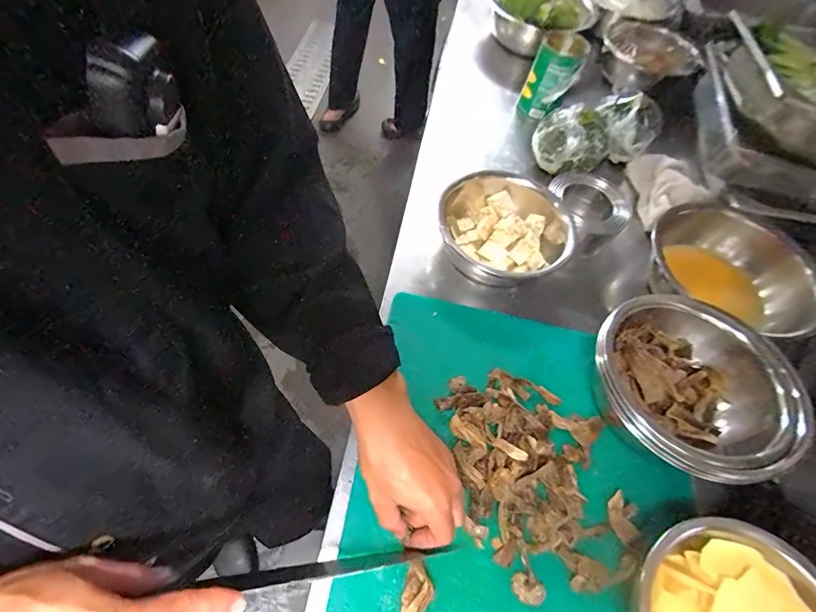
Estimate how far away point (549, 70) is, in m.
0.692
